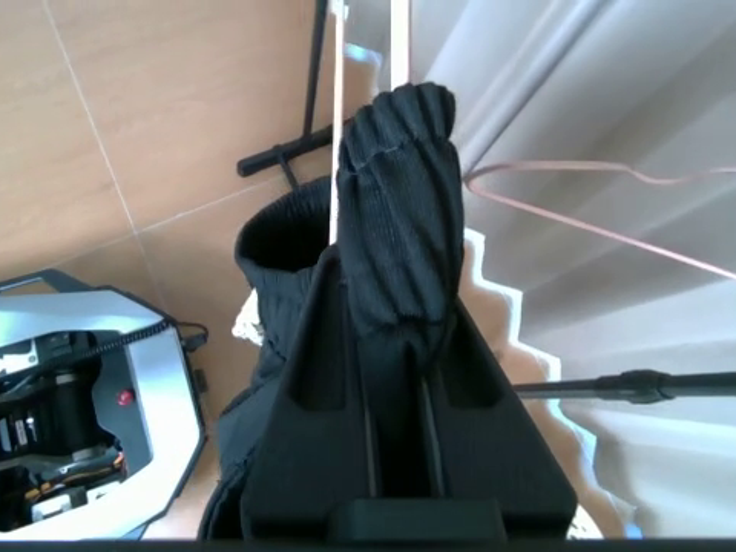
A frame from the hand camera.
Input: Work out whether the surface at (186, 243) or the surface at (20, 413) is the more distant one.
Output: the surface at (186, 243)
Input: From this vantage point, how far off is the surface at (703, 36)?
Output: 58.6cm
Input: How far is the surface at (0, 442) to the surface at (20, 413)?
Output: 5.6cm
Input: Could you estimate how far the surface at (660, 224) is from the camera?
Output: 75.0cm
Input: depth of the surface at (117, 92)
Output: 128.0cm
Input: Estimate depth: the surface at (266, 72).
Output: 136.5cm
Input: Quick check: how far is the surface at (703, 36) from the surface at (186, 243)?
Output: 108.4cm
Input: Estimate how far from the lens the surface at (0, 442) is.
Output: 83.5cm
